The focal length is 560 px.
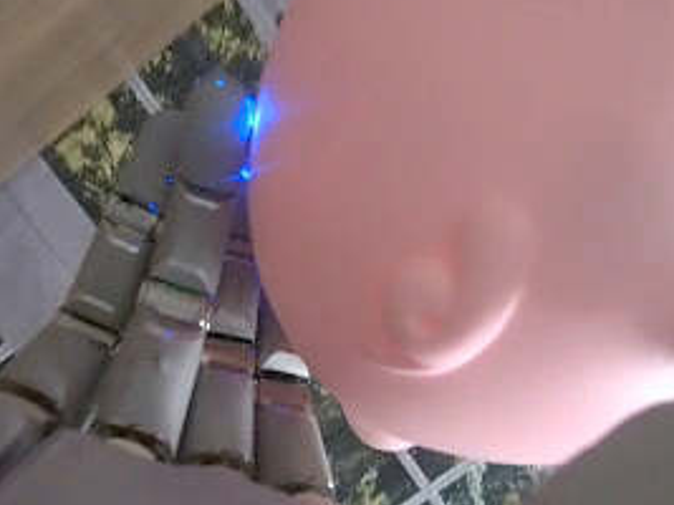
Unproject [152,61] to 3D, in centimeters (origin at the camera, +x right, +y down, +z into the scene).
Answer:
(-16.7, -15.5, 52.6)

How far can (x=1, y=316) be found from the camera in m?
0.55

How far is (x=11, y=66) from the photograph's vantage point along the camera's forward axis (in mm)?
355

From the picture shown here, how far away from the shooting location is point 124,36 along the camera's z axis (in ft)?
1.45

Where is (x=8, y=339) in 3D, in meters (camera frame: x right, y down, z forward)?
(-0.333, 0.082, 0.550)

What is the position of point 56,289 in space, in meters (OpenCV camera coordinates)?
(-0.278, 0.035, 0.546)

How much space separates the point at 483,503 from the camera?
61.0 cm

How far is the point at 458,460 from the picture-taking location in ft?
1.98

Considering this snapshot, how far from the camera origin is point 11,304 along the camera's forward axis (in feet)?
1.79

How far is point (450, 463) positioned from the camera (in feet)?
1.98

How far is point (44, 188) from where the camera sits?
53.2 centimetres

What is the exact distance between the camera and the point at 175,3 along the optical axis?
1.493 ft
